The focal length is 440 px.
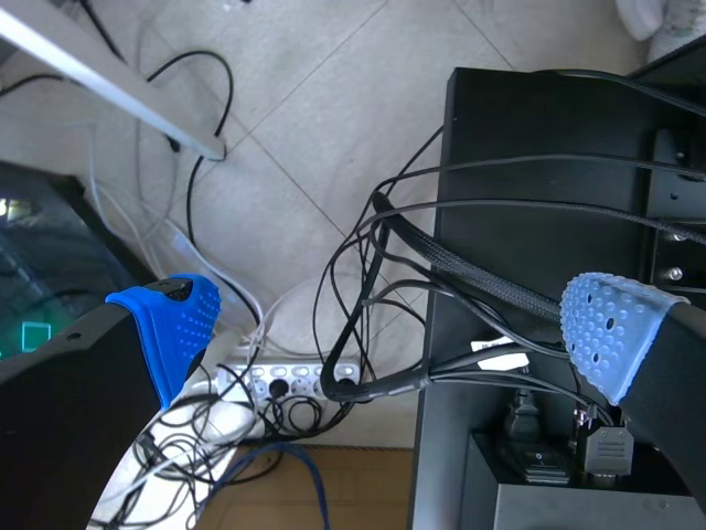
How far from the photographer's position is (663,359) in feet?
0.251

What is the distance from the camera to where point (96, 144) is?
840 mm

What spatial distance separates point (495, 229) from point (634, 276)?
120 mm

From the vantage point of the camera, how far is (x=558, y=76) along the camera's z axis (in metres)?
0.338

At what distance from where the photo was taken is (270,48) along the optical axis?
2.701 ft

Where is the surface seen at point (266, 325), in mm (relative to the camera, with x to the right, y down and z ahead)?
(-179, 102, 869)

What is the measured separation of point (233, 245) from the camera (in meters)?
0.859

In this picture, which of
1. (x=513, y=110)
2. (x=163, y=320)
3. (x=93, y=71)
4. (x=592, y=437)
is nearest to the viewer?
(x=163, y=320)

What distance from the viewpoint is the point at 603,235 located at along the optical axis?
352 mm

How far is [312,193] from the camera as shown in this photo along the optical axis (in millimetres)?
849

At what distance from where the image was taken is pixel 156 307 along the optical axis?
8.7cm

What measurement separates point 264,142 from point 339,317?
370 mm

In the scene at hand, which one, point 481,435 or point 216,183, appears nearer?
point 481,435

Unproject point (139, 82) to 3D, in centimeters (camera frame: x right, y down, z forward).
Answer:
(-24.7, -21.9, 49.1)

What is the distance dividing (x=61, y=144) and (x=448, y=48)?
77.3cm

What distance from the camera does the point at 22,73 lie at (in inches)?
32.58

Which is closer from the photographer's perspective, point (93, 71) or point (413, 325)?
point (93, 71)

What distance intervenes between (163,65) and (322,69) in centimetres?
30.6

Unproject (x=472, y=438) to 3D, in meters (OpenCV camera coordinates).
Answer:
(0.096, 0.136, 0.355)

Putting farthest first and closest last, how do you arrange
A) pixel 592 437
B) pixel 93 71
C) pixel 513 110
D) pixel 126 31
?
pixel 126 31 → pixel 93 71 → pixel 513 110 → pixel 592 437

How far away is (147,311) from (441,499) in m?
0.368

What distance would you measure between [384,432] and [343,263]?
1.157ft

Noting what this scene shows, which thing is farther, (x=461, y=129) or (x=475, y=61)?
(x=475, y=61)
